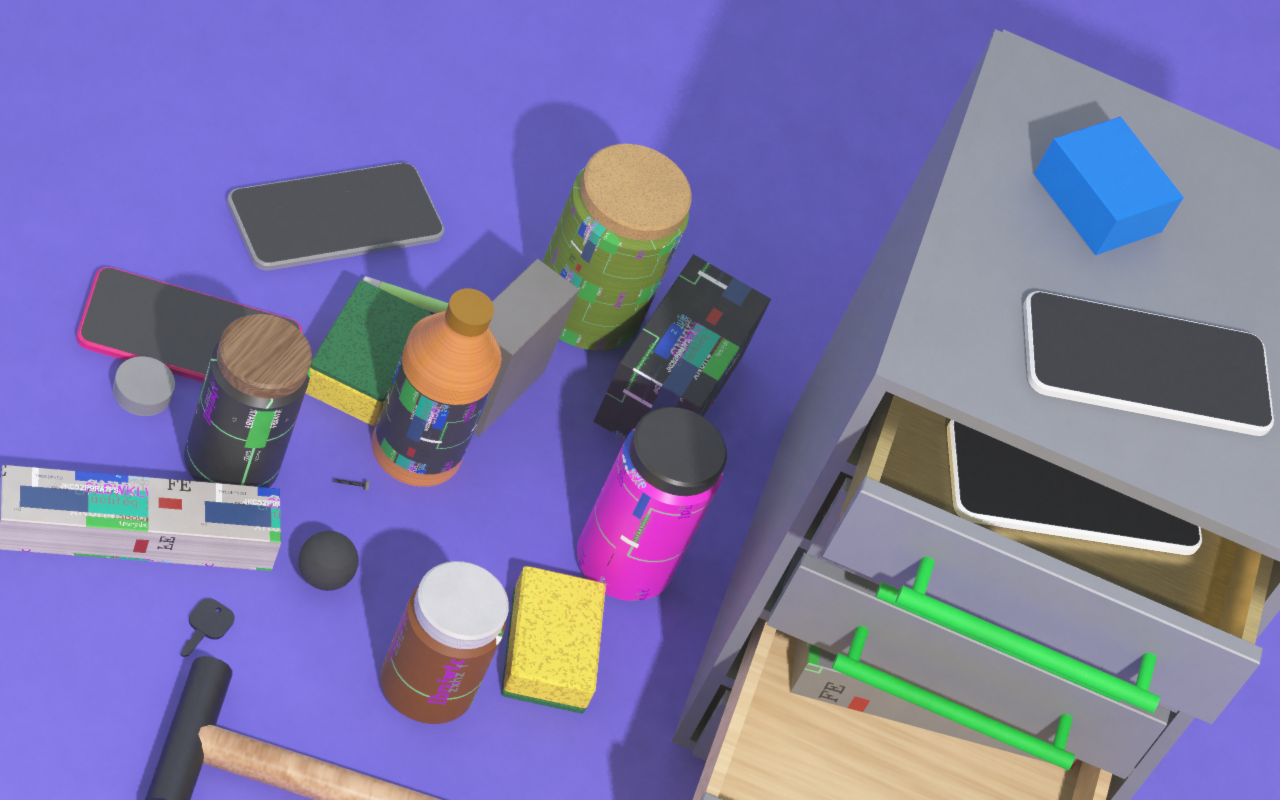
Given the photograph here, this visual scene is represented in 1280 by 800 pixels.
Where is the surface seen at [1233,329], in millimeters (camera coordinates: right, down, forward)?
(357, -42, 2006)

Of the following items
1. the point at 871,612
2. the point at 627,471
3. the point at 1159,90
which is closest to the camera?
the point at 871,612

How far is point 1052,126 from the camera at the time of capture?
6.778 ft

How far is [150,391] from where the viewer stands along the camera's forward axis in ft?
7.42

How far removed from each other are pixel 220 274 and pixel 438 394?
0.23 meters

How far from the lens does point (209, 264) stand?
2358 millimetres

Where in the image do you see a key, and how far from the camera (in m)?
[208,623], 2.180 m

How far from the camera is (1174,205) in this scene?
6.603 feet

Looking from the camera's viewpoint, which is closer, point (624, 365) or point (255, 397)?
point (255, 397)

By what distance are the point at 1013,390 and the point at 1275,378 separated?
0.575 feet

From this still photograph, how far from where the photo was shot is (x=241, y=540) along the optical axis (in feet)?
7.17

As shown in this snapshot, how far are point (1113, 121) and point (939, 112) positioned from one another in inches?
24.54

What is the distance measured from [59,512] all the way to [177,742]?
177 millimetres

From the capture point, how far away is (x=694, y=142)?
255.7 centimetres

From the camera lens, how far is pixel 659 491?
2.19m

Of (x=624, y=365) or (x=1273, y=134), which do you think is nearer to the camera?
(x=624, y=365)

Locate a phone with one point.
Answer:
[334,216]

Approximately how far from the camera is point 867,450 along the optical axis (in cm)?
194.8

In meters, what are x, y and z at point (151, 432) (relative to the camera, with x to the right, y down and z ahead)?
(-0.331, 0.022, 2.260)
